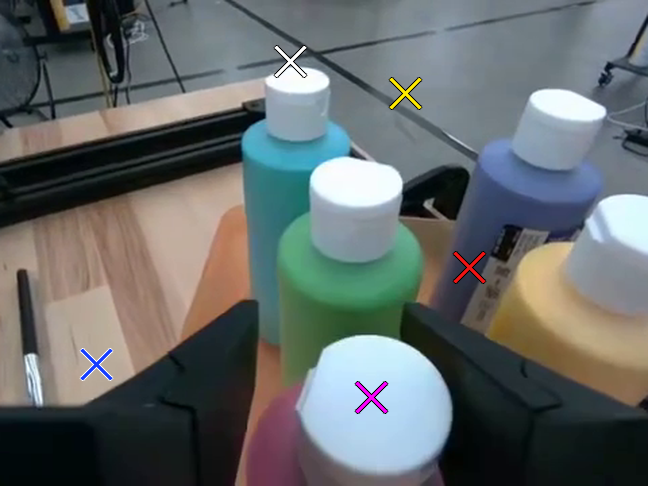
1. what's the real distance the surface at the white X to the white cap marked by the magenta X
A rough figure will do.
3.12 m
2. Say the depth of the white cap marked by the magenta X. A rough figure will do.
0.08 m
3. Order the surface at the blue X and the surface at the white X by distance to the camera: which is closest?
The surface at the blue X
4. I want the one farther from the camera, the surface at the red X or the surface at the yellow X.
The surface at the yellow X
